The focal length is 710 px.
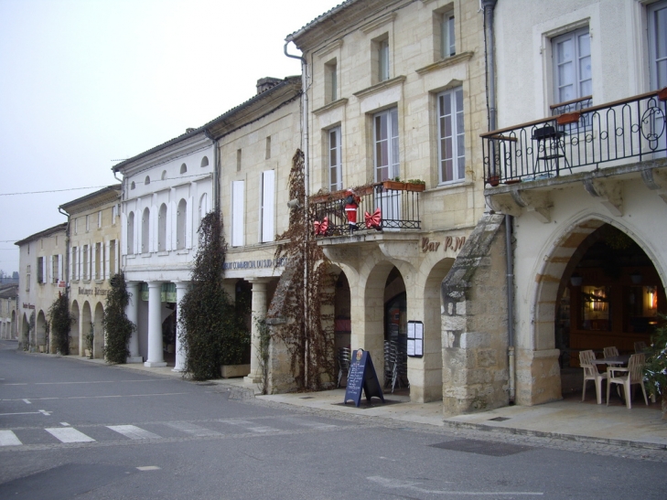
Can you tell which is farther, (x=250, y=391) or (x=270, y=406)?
(x=250, y=391)

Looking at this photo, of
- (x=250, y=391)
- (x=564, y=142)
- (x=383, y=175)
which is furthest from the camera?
(x=250, y=391)

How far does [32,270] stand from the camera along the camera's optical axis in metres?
46.8

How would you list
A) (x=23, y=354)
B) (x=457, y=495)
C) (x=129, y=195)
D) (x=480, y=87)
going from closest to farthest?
1. (x=457, y=495)
2. (x=480, y=87)
3. (x=129, y=195)
4. (x=23, y=354)

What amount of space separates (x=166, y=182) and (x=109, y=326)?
746 centimetres

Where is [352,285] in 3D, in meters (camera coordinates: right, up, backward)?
(0.42, -0.79, -15.69)

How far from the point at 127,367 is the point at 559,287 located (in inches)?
770

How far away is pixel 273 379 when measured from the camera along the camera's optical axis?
1649 centimetres

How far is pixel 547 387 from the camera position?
11709mm

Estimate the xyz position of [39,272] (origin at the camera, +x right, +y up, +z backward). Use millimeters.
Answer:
(-18543, -1444, -45012)

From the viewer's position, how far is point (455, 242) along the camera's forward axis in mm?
12944

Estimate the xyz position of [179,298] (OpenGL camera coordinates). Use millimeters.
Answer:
(-5230, -1650, -24253)

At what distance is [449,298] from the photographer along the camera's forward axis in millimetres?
11444

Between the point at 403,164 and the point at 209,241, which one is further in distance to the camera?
the point at 209,241

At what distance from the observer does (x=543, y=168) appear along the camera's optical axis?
11.2 m

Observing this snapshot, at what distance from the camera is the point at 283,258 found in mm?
18188

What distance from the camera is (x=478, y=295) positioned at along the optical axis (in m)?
11.4

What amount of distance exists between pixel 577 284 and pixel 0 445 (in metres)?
12.7

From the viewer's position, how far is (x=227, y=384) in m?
20.1

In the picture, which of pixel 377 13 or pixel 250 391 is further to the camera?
pixel 250 391

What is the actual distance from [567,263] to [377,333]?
4892mm

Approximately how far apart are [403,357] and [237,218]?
7.16 metres

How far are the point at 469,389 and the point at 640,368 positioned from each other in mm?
2603
